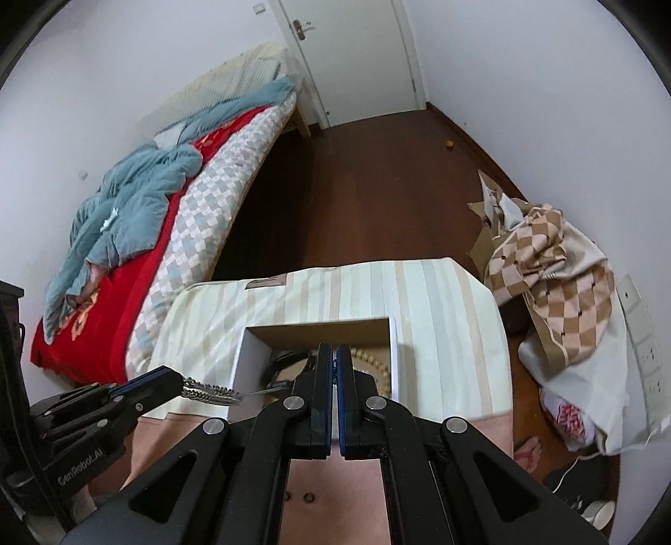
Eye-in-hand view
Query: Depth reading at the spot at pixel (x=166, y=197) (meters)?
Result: ~0.638m
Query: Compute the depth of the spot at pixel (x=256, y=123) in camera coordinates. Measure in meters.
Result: ~1.046m
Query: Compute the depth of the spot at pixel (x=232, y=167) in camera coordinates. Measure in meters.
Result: ~0.789m
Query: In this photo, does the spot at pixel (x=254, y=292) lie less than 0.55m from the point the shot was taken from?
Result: yep
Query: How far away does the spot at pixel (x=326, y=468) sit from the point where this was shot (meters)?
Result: ~0.237m
